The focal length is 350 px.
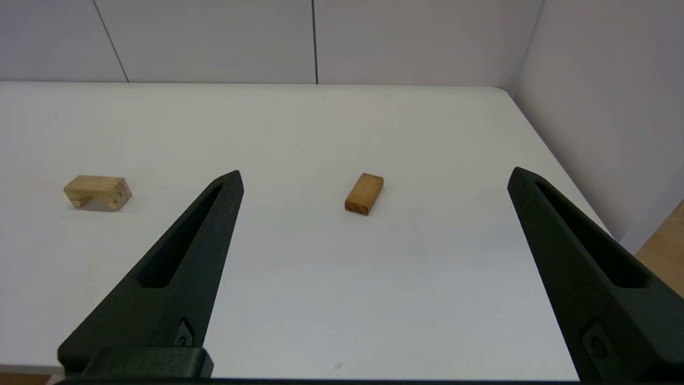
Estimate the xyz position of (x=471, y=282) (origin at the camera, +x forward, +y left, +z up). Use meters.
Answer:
(0.308, -0.115, -0.078)

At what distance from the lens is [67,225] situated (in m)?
0.364

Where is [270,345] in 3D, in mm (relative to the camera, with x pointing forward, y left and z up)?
(263, 55, -115)

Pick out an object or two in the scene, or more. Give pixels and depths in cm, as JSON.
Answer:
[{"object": "darker rectangular slab", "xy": [364, 194], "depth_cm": 37.7}, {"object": "pale arched block", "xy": [97, 191], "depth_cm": 37.0}]

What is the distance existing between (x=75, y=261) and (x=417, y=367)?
1.066 feet

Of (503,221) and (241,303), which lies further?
(503,221)

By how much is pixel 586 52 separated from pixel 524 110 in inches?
6.59

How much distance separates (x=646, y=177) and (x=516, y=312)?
221 millimetres

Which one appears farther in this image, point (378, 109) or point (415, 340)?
point (378, 109)

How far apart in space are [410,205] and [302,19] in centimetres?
38.1

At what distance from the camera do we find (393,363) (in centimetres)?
25.2

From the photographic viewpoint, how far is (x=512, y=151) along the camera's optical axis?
1.575 ft

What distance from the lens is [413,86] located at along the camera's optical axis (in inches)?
25.49

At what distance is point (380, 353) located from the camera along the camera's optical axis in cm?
25.9

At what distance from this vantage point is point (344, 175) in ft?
1.424

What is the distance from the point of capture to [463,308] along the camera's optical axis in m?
0.288

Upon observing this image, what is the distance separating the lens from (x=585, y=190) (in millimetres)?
445
